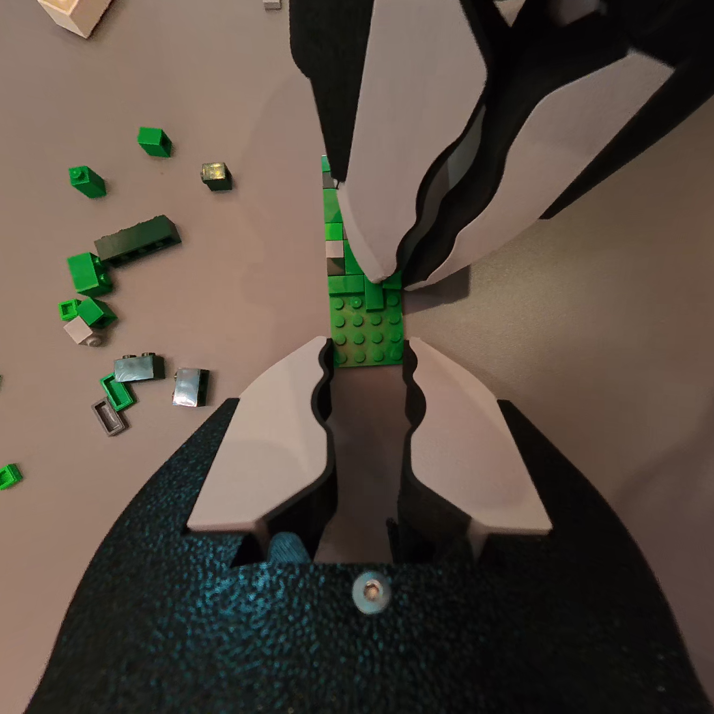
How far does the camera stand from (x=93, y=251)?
0.154m

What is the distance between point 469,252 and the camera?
112 mm

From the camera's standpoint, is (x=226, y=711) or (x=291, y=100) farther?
(x=291, y=100)

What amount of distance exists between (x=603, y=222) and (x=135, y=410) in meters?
0.230

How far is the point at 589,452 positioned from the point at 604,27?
14.2 cm

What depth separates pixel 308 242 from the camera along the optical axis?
15.4 centimetres

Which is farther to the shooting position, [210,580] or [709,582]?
[709,582]

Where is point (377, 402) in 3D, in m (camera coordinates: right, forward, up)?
(0.010, 0.145, -0.021)

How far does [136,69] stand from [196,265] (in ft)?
0.332

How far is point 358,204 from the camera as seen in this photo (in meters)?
0.095

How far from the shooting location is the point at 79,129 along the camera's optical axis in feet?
0.528

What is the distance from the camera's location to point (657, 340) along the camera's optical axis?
14.5 cm

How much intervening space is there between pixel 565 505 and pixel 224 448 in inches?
2.98

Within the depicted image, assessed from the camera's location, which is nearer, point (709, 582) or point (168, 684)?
point (168, 684)

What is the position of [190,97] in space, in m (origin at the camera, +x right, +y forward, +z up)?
(-0.079, 0.162, 0.123)

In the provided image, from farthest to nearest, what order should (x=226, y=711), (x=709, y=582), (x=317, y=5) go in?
1. (x=709, y=582)
2. (x=317, y=5)
3. (x=226, y=711)

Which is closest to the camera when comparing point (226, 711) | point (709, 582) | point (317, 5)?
point (226, 711)

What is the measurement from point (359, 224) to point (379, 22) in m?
0.045

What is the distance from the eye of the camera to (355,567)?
0.170 ft

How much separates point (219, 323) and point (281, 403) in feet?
0.248

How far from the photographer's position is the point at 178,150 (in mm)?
159

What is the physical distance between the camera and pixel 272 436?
0.082 m

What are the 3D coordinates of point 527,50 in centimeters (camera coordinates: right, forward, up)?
(3.9, 7.4, 6.9)
